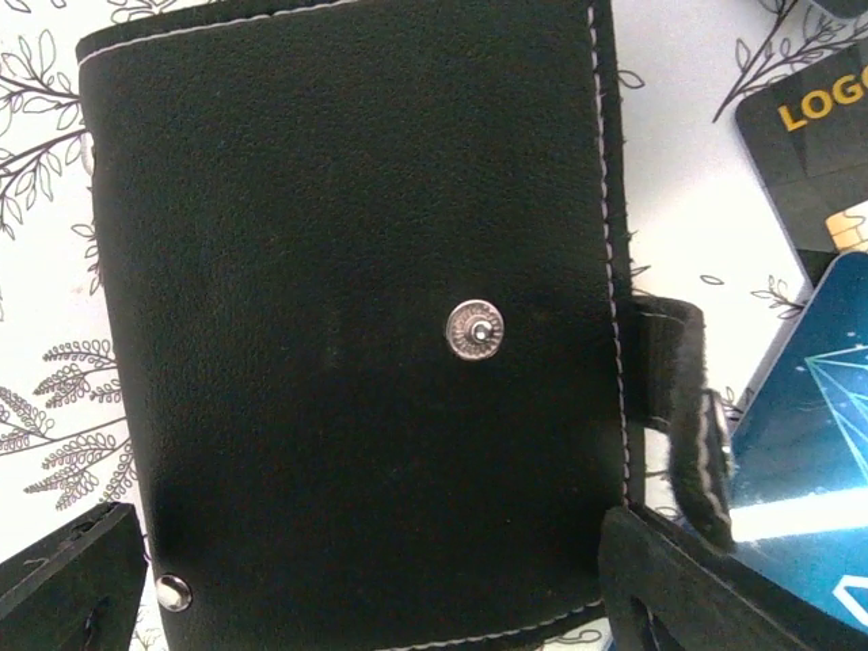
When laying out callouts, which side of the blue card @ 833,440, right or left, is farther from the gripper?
Right
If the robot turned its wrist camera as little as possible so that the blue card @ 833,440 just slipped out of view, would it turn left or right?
Left
